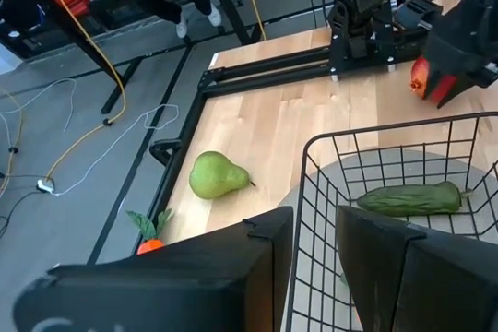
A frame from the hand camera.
- breadth of the green cucumber (centimeters): 4.2
- the red apple camera distance (centimeters): 41.6
- distance from the red apple at [423, 79] to the green cucumber at [410, 197] (centimeters): 16.7
- the green cucumber max extent (centimeters): 14.2
